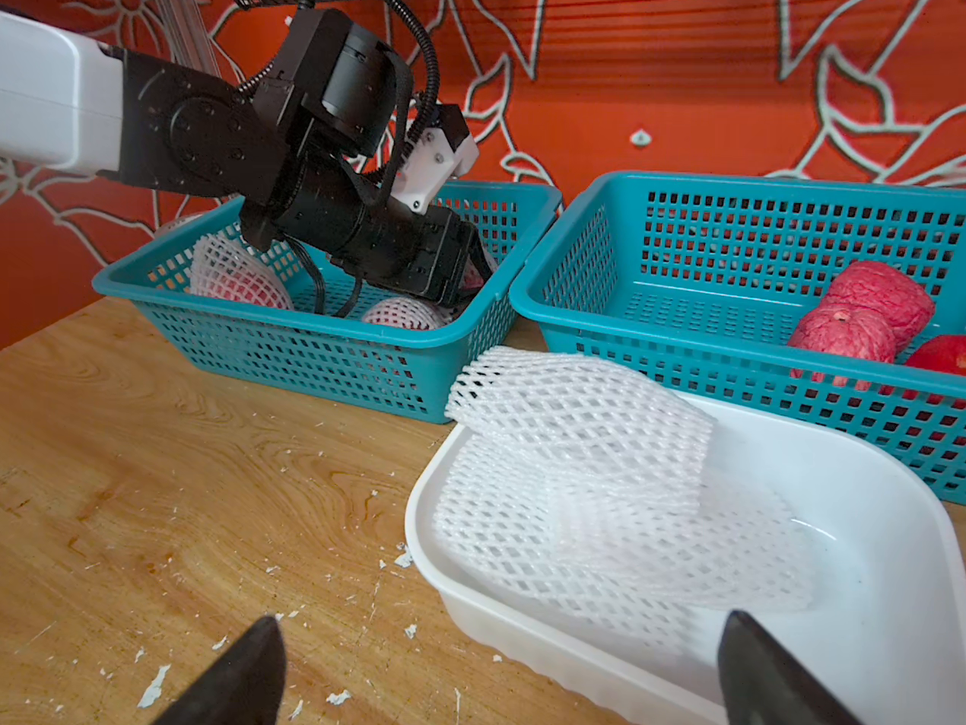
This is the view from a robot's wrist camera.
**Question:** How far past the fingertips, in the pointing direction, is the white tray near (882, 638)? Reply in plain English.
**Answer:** The white tray is 0.103 meters ahead.

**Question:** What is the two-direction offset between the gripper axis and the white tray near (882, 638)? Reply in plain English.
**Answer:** Go 0.183 meters to the right and 0.140 meters down.

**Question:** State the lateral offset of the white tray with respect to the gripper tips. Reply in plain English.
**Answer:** Maybe 0.183 meters to the right.

